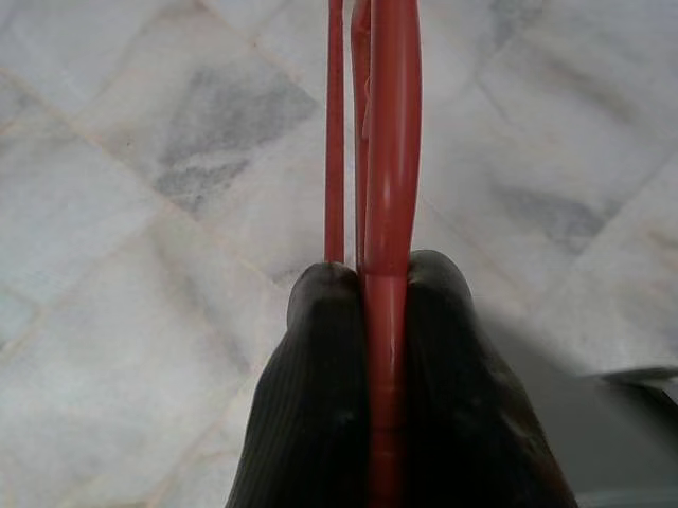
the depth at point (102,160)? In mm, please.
598 millimetres.
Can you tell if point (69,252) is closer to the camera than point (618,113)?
Yes.
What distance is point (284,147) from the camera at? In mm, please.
621 millimetres.
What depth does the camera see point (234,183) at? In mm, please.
614 millimetres.
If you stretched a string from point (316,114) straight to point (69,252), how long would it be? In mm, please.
399 millimetres.
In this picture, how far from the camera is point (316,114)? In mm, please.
625 millimetres.
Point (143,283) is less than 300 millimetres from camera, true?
No.
